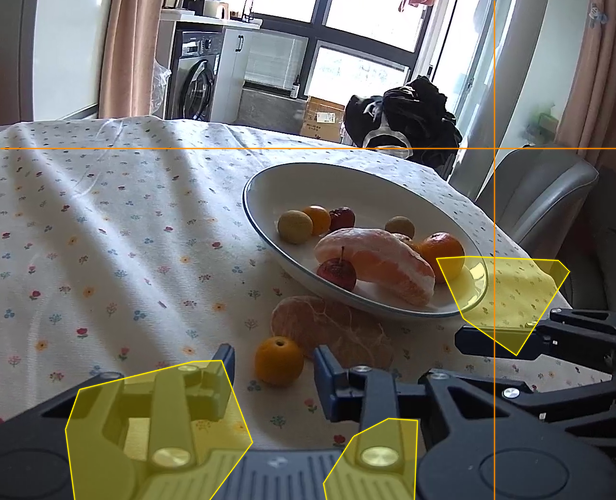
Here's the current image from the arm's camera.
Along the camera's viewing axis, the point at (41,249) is 204 millimeters out.
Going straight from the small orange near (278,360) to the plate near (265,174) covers 178 millimeters.
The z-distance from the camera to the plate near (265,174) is 302 millimeters.
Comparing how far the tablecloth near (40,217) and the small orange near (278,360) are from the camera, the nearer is the small orange.
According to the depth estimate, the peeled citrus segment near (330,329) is 203 millimeters from the camera.
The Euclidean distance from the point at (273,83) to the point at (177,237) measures 2815 millimeters.
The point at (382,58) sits 2492 millimeters from the camera.
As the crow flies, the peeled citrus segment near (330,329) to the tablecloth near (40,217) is 241 millimeters.
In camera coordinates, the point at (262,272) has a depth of 252 millimeters.
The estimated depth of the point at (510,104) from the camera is 1123 millimeters.
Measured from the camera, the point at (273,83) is 2716 millimeters away.
